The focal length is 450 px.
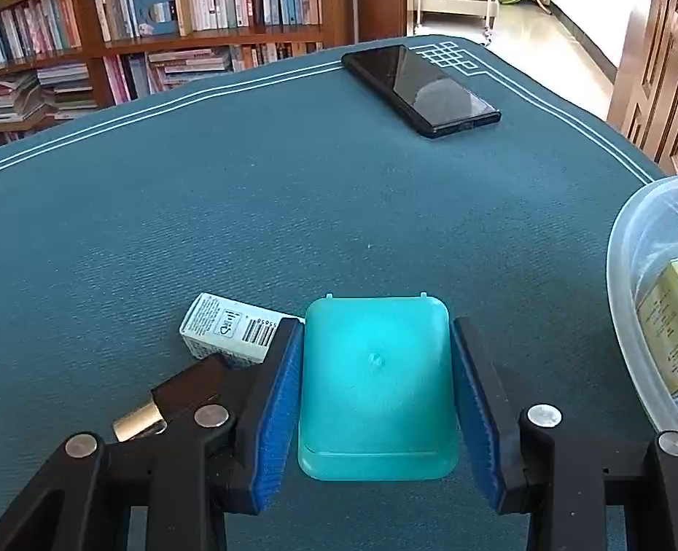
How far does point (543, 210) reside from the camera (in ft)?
0.843

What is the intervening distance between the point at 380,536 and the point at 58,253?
249mm

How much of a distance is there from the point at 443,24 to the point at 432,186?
3224mm

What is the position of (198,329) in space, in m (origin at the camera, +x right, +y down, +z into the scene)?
(-0.061, 0.024, 0.188)

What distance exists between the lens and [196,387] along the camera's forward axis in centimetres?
17.6

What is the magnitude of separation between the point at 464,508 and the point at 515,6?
14.821 ft

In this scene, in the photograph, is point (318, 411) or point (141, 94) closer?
point (318, 411)

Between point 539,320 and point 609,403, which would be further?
point 539,320

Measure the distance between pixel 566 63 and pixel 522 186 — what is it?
291.7cm

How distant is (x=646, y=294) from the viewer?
182 millimetres

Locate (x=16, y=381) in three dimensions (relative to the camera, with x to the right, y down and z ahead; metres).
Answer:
(-0.173, 0.063, 0.191)

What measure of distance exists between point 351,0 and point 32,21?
114.8 cm

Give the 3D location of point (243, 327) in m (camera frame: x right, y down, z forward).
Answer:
(-0.041, 0.023, 0.188)

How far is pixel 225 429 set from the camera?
0.263ft

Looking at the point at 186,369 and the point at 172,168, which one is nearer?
the point at 186,369

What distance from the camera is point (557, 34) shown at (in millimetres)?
2899

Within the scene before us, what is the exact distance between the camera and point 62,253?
25.4 cm

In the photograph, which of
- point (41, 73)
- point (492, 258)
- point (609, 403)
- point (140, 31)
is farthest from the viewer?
point (41, 73)

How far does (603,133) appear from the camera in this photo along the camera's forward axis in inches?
12.46

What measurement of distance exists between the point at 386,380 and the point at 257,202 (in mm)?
192

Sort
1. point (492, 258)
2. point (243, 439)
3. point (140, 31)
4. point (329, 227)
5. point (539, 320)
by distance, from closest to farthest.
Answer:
point (243, 439), point (539, 320), point (492, 258), point (329, 227), point (140, 31)

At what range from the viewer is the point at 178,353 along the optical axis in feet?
0.672

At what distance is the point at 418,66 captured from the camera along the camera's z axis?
15.31 inches
